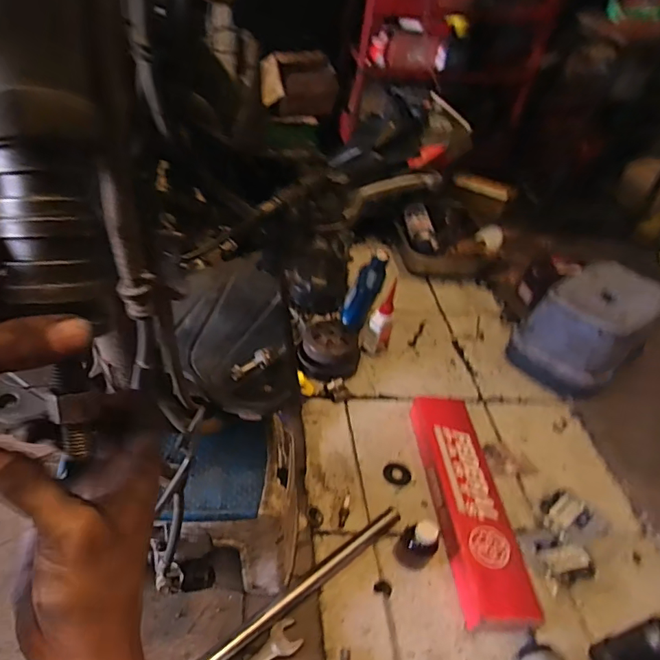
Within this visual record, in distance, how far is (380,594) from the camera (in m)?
0.723

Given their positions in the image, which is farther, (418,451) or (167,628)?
(418,451)

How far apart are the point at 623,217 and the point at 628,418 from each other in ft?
2.447

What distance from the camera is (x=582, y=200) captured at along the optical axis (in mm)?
1783

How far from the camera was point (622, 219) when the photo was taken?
1.669 metres

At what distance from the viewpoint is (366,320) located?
1142 millimetres

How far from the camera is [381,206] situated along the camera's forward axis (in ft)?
4.950

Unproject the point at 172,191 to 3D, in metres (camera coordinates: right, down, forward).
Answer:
(-0.170, -0.144, 0.503)

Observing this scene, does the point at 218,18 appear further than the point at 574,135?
No

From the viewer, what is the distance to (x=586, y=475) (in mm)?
1024

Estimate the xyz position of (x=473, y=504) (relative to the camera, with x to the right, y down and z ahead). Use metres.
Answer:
(0.228, 0.295, 0.823)

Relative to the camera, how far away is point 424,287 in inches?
54.12

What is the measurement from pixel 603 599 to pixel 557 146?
134.8 centimetres

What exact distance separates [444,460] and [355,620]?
321 mm

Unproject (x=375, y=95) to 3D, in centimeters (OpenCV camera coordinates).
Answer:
(12.4, -73.6, 165.7)

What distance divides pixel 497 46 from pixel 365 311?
1.027 m

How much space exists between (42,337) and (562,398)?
109.9 centimetres

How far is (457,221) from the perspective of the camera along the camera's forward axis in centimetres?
157.7

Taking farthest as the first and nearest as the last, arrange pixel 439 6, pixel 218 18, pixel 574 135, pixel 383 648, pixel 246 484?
pixel 574 135 > pixel 439 6 > pixel 218 18 > pixel 383 648 > pixel 246 484

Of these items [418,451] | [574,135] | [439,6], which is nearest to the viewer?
[418,451]

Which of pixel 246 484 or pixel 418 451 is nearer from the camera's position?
pixel 246 484

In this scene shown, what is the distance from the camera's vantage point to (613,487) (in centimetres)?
96.7

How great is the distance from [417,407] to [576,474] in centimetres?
35.1
